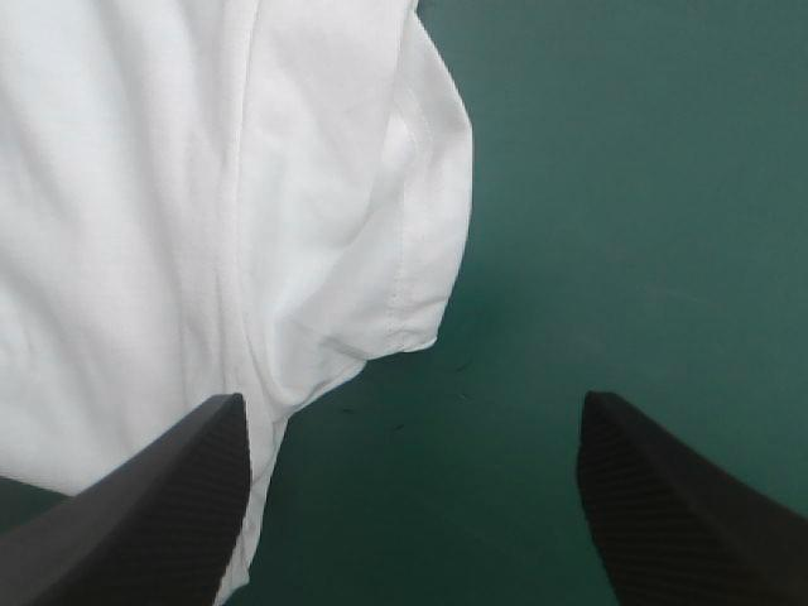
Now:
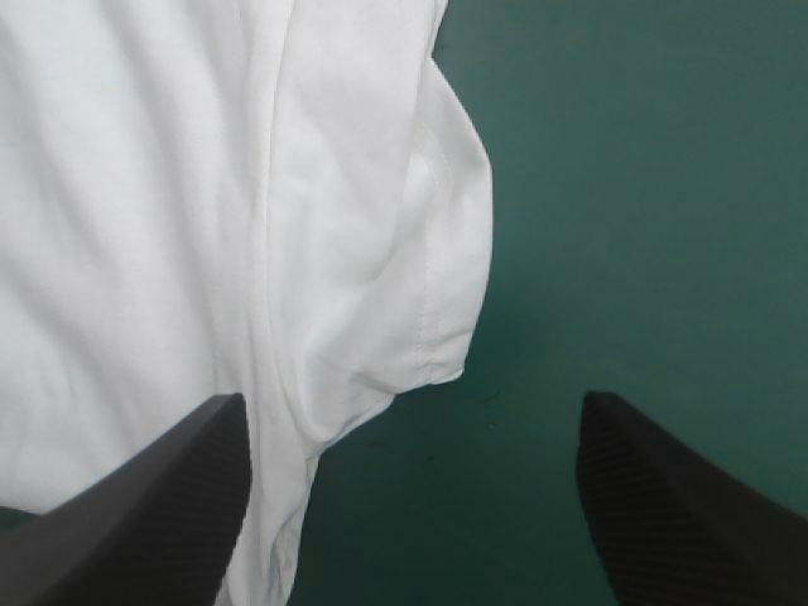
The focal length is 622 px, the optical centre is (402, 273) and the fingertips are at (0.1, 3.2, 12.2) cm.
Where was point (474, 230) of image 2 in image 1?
[452, 194]
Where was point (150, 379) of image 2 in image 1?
[113, 338]
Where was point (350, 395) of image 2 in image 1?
[320, 360]
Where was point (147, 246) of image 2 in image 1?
[111, 199]
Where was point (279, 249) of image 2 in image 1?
[251, 206]
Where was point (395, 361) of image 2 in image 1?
[367, 327]
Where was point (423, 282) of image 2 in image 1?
[399, 246]
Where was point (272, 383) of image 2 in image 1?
[240, 344]
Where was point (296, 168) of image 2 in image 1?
[270, 123]
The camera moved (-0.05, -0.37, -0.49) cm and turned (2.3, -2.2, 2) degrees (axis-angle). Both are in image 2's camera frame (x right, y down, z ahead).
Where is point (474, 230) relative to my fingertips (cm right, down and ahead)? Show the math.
In image 1: (452, 194)
Lens distortion: small
Without the rotation = (452, 194) rotated by (-2.3, 2.2, -2) degrees = (473, 217)
Shift in y = 217 - 230 = -13 px
Pixels from centre = 217 - 273 = -56 px
Depth = (focal length × move down - pixels from centre × move ahead) / shift = (622 × (-0.37) - (-56) × (-0.49)) / (-13) = (-230.14 - 27.44) / (-13) = -257.58 / (-13) = 19.8 cm
Right of the camera = (x - centre x) × depth / focal length = (474 - 402) × 19.8 / 622 = 2.3 cm
Down from the camera = (y - centre y) × depth / focal length = (230 - 273) × 19.8 / 622 = -1.4 cm
Offset = (right, down, depth) - fingertips = (2.3, -1.4, 19.8) - (0.1, 3.2, 12.2) = (2.2, -4.6, 7.6) cm
Between the fingers? no
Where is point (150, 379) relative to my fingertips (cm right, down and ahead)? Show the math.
In image 1: (113, 338)
Lens distortion: small
Without the rotation = (113, 338) rotated by (-2.3, 2.2, -2) degrees = (143, 372)
Shift in x = 143 - 150 = -7 px, too small to triangulate
Estimated depth ≈ 22.1 cm
Right of the camera = (x - centre x) × depth / focal length = (150 - 402) × 22.1 / 622 = -9.0 cm
Down from the camera = (y - centre y) × depth / focal length = (379 - 273) × 22.1 / 622 = 3.8 cm
Offset = (right, down, depth) - fingertips = (-9.0, 3.8, 22.1) - (0.1, 3.2, 12.2) = (-9.1, 0.6, 9.9) cm
Between the fingers? no
